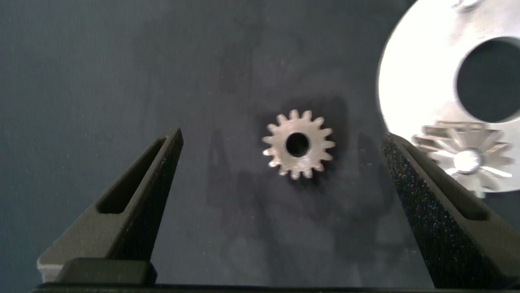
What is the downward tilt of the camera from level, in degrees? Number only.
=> 80
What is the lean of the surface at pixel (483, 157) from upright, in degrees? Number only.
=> 80
